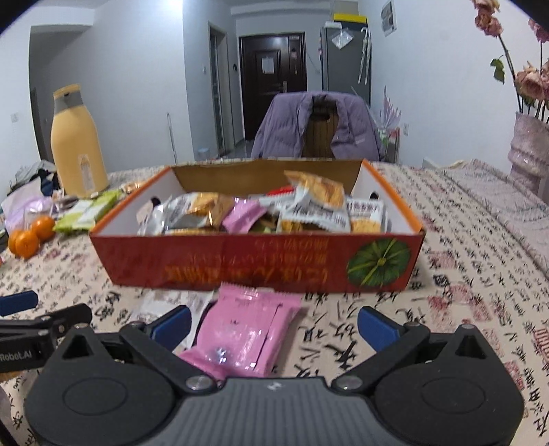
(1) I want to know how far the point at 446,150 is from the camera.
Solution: ~103.4 cm
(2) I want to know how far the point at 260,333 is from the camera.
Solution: ~18.1 cm
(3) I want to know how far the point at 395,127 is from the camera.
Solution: ~176.3 cm
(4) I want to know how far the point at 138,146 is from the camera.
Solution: ~257.0 cm
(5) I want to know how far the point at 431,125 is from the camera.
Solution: ~116.1 cm
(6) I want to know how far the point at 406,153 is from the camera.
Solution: ~160.7 cm
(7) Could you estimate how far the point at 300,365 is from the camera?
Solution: ~17.8 cm
